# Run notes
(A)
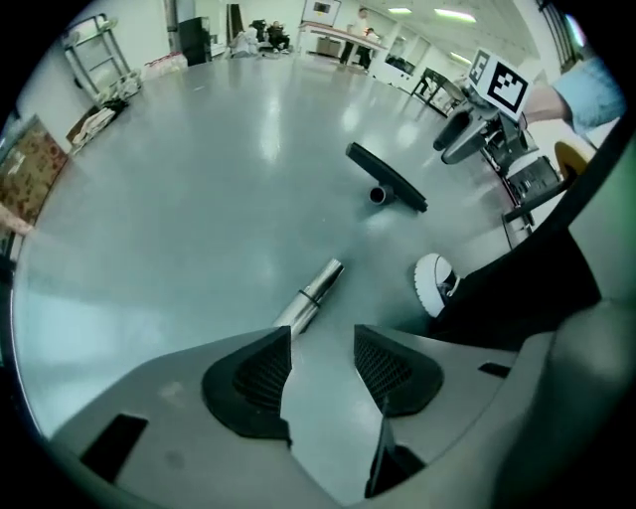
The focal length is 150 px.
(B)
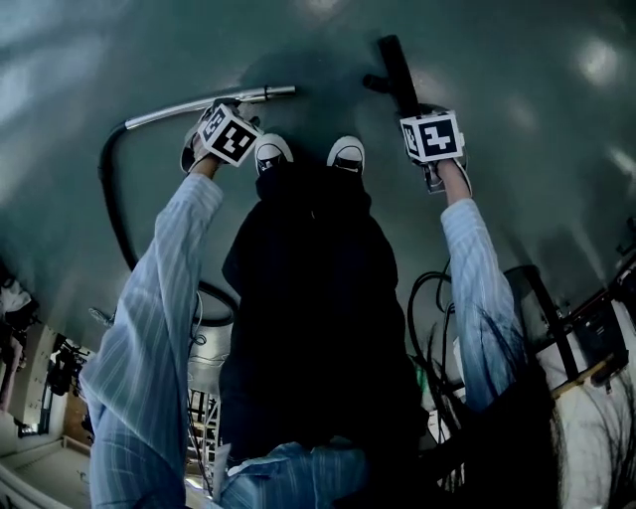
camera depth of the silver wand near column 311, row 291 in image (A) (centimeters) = 21.4
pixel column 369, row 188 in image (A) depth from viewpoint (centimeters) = 35.6
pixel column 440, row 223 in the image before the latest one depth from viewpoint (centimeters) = 40.8
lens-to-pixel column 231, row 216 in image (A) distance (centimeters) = 24.8
